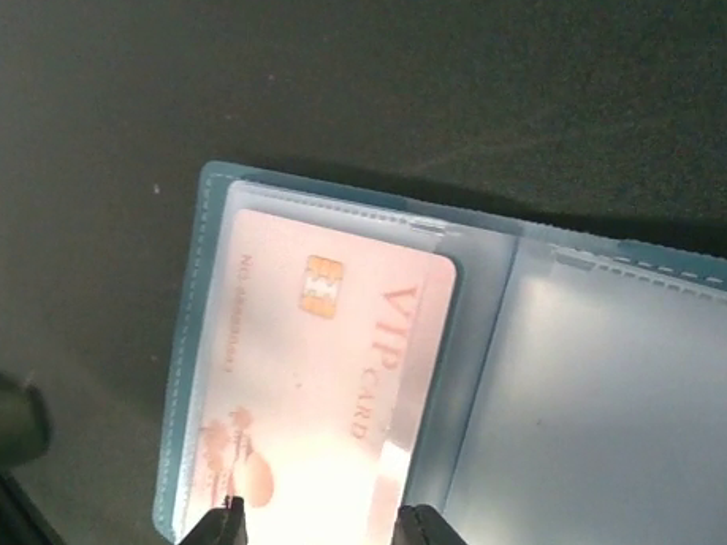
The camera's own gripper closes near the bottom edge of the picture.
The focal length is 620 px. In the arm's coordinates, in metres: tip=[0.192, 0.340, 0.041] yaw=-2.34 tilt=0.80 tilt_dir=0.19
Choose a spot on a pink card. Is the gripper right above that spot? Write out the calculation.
Pink card: pixel (325, 328)
Where the gripper would land: (399, 504)
Offset right in the picture ~ -0.016 m
Offset up in the picture ~ 0.031 m
Picture right, in the arm's axes = (cos(yaw), sin(yaw)) = (cos(-2.34), sin(-2.34)) = (-0.696, -0.718)
Picture up, in the arm's axes = (-sin(yaw), cos(yaw)) = (0.718, -0.696)
Move = offset right * picture right + offset up * picture up = -0.016 * (-0.696, -0.718) + 0.031 * (0.718, -0.696) = (0.033, -0.010) m
Target = tip + move = (0.192, 0.340) + (0.033, -0.010) = (0.225, 0.330) m
Distance to move = sqrt(0.033**2 + (-0.010)**2) = 0.034 m
Lined up (within 0.02 m)? 0.034 >= 0.02, so no
